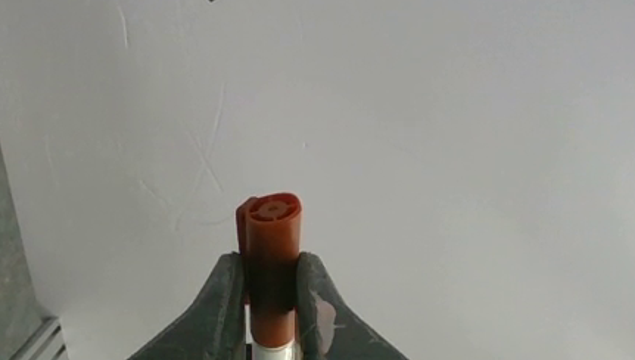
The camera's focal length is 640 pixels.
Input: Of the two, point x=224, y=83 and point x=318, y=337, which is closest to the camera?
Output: point x=318, y=337
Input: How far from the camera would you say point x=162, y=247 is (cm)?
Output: 82.1cm
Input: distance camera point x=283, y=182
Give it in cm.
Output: 80.3cm
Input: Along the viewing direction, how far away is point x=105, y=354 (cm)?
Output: 85.7cm
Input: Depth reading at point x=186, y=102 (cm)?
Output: 77.9cm
